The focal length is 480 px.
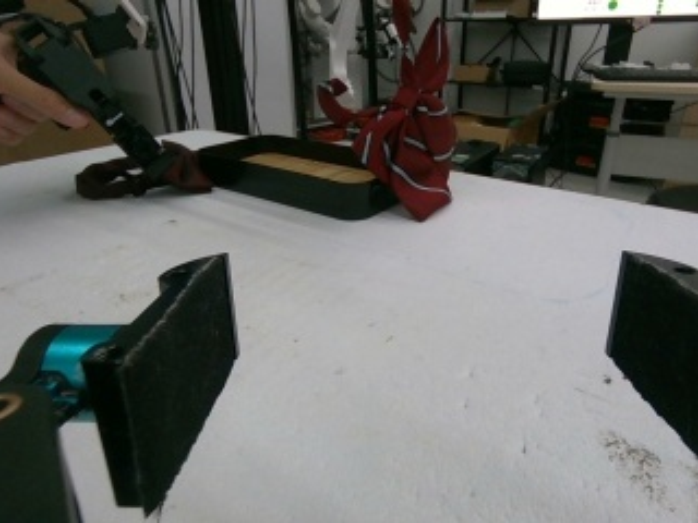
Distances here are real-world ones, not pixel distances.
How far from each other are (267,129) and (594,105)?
69.16 inches

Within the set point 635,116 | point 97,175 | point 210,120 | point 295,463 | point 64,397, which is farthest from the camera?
point 635,116

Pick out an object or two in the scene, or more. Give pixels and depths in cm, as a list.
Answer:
- red striped cloth (406,123): 35.8 cm

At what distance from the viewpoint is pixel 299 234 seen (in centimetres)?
34.3

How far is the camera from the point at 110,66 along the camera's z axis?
2202 millimetres

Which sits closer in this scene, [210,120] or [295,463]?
[295,463]

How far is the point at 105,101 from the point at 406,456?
1.108ft

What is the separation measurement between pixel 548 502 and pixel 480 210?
0.872 ft

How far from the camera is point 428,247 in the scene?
31.7 cm

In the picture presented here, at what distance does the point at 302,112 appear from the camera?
2.72 m

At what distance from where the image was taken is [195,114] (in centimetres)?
137.8

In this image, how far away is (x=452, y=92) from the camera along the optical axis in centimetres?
321.3

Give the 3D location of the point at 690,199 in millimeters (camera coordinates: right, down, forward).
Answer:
(787, -143, 1046)

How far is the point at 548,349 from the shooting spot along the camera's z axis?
0.700 feet

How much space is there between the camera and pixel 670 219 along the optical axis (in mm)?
354

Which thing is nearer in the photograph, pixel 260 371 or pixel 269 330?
pixel 260 371

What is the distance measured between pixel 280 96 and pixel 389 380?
2428mm

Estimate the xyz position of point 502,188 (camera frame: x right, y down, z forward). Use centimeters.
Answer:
(14.2, -6.7, 42.8)
